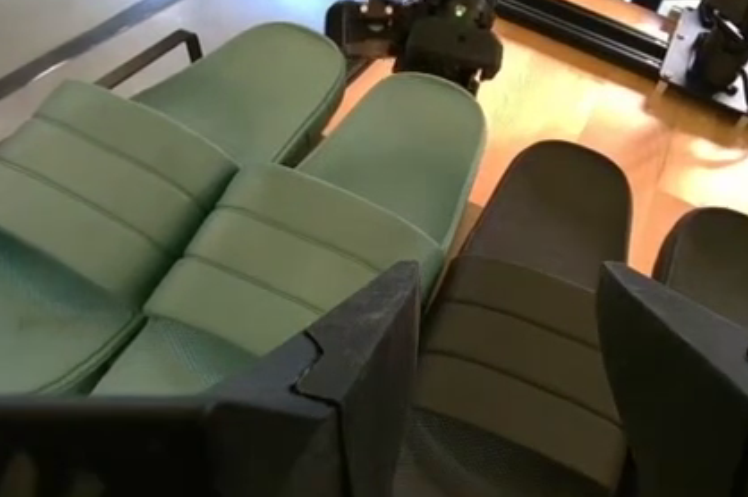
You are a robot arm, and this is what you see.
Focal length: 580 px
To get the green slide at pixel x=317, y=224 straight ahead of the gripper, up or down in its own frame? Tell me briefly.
Move the gripper down.
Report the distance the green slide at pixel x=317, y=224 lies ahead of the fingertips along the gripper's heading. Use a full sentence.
Depth-wise, along the approach, the green slide at pixel x=317, y=224 lies in front of the fingers by 10.3 centimeters.
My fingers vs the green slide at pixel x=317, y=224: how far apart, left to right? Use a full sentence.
The TCP must translate sideways to align with the green slide at pixel x=317, y=224, by 6.4 centimeters left.
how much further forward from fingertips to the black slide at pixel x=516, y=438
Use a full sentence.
Moving straight along its axis, the tool tip reaches the level of the black slide at pixel x=516, y=438 after 5.6 centimeters.
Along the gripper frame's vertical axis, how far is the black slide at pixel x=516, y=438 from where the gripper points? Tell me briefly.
It's 8.9 centimeters down in the gripper's frame.
